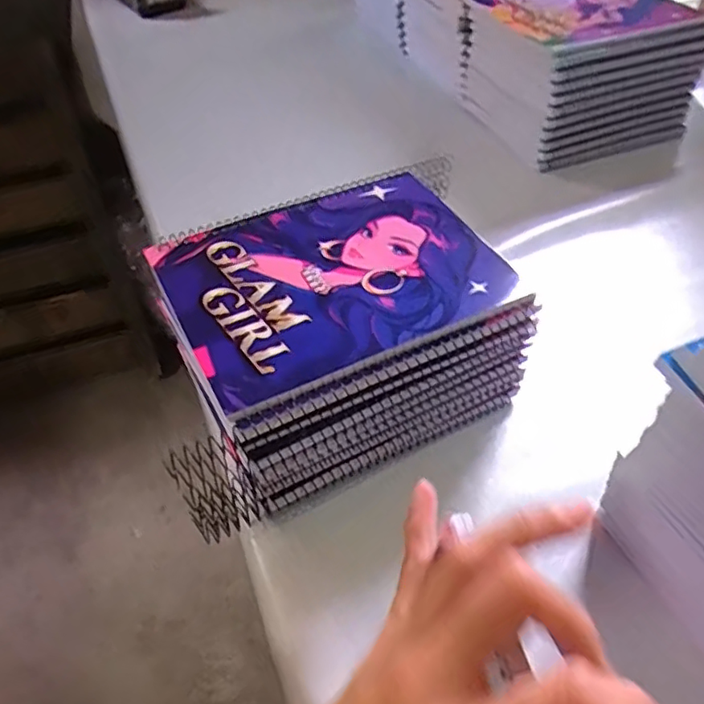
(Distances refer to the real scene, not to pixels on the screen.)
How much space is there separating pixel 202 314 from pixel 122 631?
2.935 feet

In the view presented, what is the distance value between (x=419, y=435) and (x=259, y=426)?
12.8 centimetres

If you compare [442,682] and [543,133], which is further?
[543,133]

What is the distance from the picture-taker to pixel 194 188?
1153mm

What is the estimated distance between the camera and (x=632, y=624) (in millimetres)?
330

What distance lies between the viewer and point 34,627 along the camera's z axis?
106.8cm

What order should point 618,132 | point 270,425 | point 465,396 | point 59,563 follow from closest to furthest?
1. point 270,425
2. point 465,396
3. point 618,132
4. point 59,563

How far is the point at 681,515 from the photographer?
0.316m

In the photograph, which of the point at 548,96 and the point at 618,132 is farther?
the point at 618,132

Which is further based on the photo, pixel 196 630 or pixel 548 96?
pixel 196 630

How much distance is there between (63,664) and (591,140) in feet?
3.681

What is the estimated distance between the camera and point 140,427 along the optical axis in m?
1.414

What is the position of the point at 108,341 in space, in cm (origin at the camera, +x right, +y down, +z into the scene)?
(-55.9, -2.3, 137.8)

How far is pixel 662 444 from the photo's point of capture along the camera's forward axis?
1.017 feet

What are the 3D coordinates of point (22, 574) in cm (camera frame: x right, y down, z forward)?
(-62.1, 41.9, 113.3)

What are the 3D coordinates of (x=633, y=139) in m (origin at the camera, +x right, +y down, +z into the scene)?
(0.303, -0.228, 0.646)

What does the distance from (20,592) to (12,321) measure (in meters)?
0.576

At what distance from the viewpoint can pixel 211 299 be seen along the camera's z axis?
0.351 m

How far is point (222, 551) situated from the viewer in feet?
3.811

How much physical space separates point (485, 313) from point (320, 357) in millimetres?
105

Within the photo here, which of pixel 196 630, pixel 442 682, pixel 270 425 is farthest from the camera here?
pixel 196 630

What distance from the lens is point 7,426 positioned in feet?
4.642

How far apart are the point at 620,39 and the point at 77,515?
1.239m
